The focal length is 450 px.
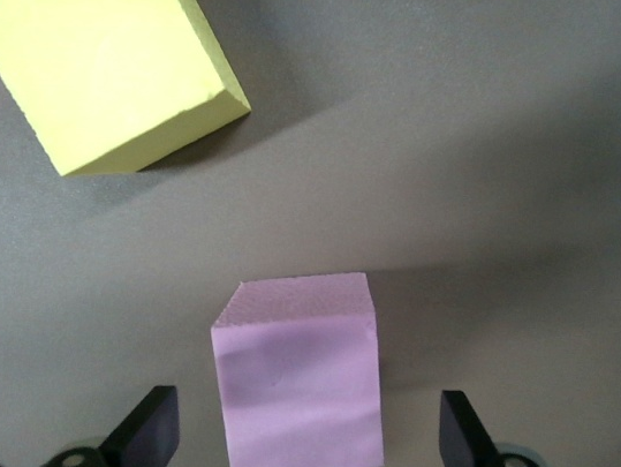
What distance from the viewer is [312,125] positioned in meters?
0.204

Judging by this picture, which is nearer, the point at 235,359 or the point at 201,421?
the point at 235,359

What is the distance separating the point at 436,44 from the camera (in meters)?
0.196

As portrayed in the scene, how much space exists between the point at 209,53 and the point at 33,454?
0.742 ft

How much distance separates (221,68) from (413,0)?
0.091 metres

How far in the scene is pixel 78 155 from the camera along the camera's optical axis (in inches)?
6.05

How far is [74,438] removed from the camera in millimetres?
237

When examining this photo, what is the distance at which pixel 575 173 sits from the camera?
0.201 meters

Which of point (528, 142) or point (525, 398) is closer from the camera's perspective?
point (528, 142)

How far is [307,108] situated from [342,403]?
0.126m

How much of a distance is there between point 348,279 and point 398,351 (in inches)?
1.89

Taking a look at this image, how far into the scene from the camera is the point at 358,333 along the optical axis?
6.25 inches

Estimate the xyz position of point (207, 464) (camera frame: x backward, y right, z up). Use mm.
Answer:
(-236, -54, -122)

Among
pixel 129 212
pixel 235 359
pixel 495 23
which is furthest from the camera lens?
pixel 129 212

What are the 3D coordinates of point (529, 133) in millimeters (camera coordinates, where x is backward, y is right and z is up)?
(-199, 101, 46)

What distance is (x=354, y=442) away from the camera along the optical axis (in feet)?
0.543

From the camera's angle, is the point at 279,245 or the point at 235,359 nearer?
the point at 235,359

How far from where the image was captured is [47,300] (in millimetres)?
225

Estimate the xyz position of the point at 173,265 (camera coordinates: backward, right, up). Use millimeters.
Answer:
(-219, -66, -16)

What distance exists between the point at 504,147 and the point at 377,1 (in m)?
0.086

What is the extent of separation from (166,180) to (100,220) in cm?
3.8

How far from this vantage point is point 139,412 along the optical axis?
133 mm

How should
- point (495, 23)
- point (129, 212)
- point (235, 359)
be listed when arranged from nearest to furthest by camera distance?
point (235, 359), point (495, 23), point (129, 212)
